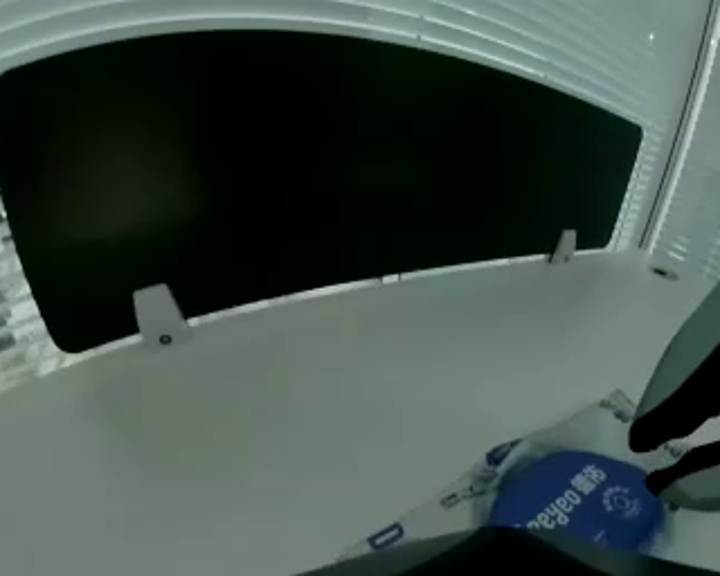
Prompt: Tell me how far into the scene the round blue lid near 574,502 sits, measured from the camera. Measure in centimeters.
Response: 12.3 cm

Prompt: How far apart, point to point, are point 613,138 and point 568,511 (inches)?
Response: 20.6 in

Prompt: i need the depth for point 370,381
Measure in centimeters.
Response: 25.8 cm

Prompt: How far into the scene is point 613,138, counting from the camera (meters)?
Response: 0.407 m

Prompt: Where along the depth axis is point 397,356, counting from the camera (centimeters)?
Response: 28.1 cm

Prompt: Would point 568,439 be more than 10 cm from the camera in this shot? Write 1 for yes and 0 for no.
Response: 1

